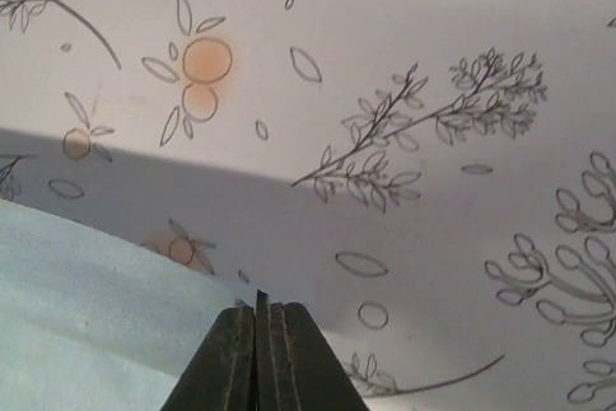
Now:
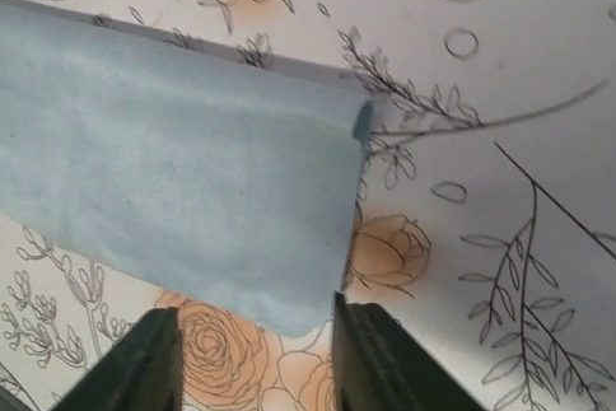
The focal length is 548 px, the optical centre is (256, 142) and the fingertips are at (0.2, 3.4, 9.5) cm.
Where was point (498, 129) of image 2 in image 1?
[414, 395]
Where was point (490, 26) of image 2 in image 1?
[396, 300]
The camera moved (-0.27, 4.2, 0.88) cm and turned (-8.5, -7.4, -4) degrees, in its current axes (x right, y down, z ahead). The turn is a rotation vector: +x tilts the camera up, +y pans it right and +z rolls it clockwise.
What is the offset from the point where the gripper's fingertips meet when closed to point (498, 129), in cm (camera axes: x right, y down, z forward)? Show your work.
Same point in image 1: (414, 395)
Lens distortion: small
Without the rotation = (414, 395) rotated by (8.5, 7.4, 4) degrees = (467, 323)
Shift in y = 323 − 129 = 194 px
Pixels from centre = 323 − 142 = 181 px
Depth = (focal length × move down − pixels from centre × move ahead) / shift = (548 × 4.2 − 181 × 0.88) / 194 = (2301.6 − 159.28) / 194 = 2142.32 / 194 = 11.0 cm
Right of the camera = (x − centre x) × depth / focal length = (498 − 256) × 11.0 / 548 = 4.9 cm
Down from the camera = (y − centre y) × depth / focal length = (129 − 142) × 11.0 / 548 = -0.3 cm
From the fingertips = (right, down, depth) − fingertips = (4.9, -0.3, 11.0) − (0.2, 3.4, 9.5) = (4.7, -3.7, 1.5) cm
Is that point where the fingertips would close? no
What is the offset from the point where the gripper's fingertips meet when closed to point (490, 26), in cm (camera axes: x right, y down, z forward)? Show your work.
Same point in image 1: (396, 300)
Lens distortion: small
Without the rotation = (396, 300) rotated by (8.5, 7.4, 4) degrees = (460, 231)
Shift in y = 231 − 26 = 205 px
Pixels from centre = 231 − 142 = 89 px
Depth = (focal length × move down − pixels from centre × move ahead) / shift = (548 × 4.2 − 89 × 0.88) / 205 = (2301.6 − 78.32) / 205 = 2223.28 / 205 = 10.8 cm
Right of the camera = (x − centre x) × depth / focal length = (490 − 256) × 10.8 / 548 = 4.6 cm
Down from the camera = (y − centre y) × depth / focal length = (26 − 142) × 10.8 / 548 = -2.3 cm
From the fingertips = (right, down, depth) − fingertips = (4.6, -2.3, 10.8) − (0.2, 3.4, 9.5) = (4.4, -5.7, 1.3) cm
Is that point where the fingertips would close? no
